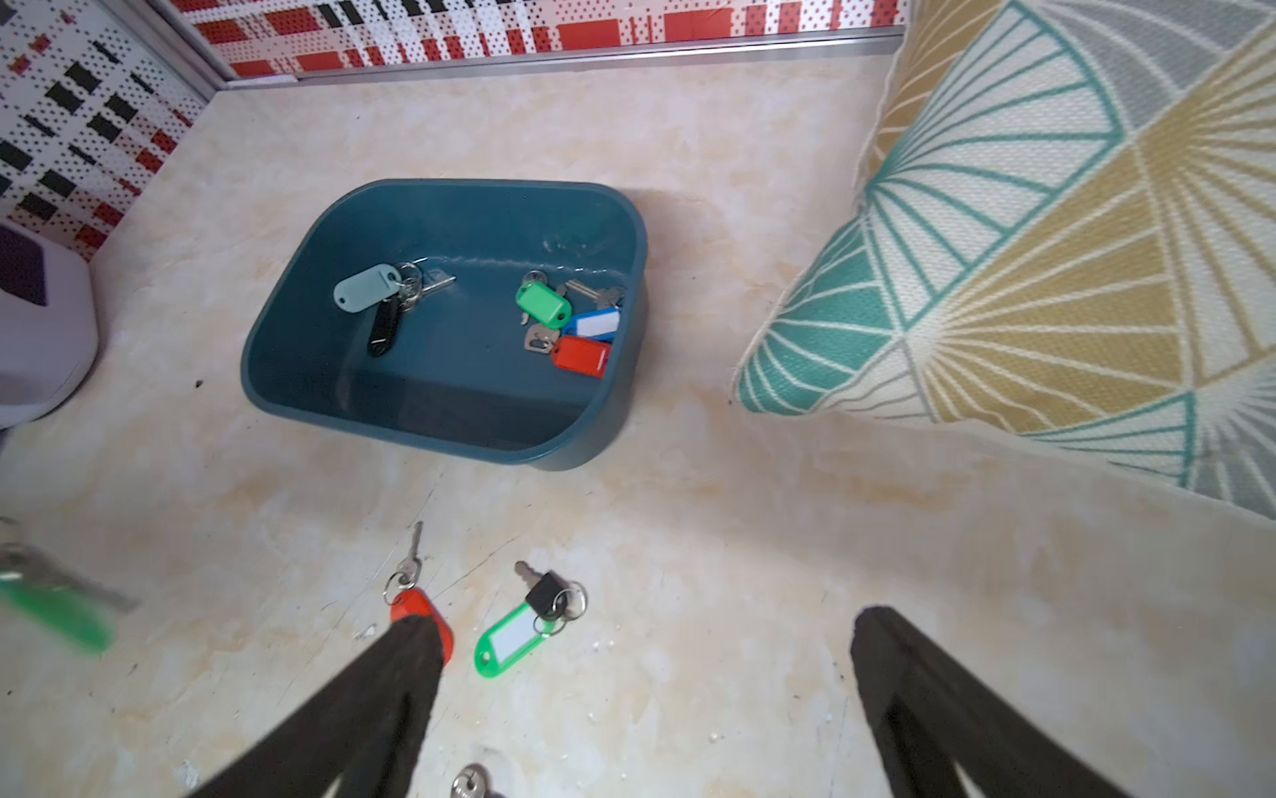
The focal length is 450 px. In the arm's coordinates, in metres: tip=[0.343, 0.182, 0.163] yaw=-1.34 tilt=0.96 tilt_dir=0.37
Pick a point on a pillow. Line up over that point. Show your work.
Pillow: at (1039, 289)
Spot straight below the gripper: (701, 645)
Error right in the image ≈ 0.122 m
Error up in the image ≈ 0.095 m
Image right, in the arm's axes = (cos(yaw), sin(yaw)) = (cos(-1.34), sin(-1.34)) = (0.229, -0.973)
Image up, in the arm's axes = (-sin(yaw), cos(yaw)) = (0.973, 0.229)
Move = error right × image right + error up × image up = 0.122 × (0.229, -0.973) + 0.095 × (0.973, 0.229) = (0.120, -0.097) m
New position = tip + move = (0.343, 0.182) + (0.120, -0.097) = (0.463, 0.085) m
Length of the move = √(0.120² + (-0.097)²) = 0.154 m
Lined up already (within 0.02 m)? 0.154 ≥ 0.02, so no
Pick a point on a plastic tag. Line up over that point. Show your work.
Plastic tag: at (374, 284)
Spot straight below the gripper: (701, 645)
Error right in the image ≈ -0.234 m
Error up in the image ≈ 0.225 m
Image right, in the arm's axes = (cos(yaw), sin(yaw)) = (cos(-1.34), sin(-1.34)) = (0.229, -0.973)
Image up, in the arm's axes = (-sin(yaw), cos(yaw)) = (0.973, 0.229)
Move = error right × image right + error up × image up = -0.234 × (0.229, -0.973) + 0.225 × (0.973, 0.229) = (0.165, 0.279) m
New position = tip + move = (0.343, 0.182) + (0.165, 0.279) = (0.508, 0.461) m
Length of the move = √(0.165² + 0.279²) = 0.324 m
Lined up already (within 0.02 m)? 0.324 ≥ 0.02, so no
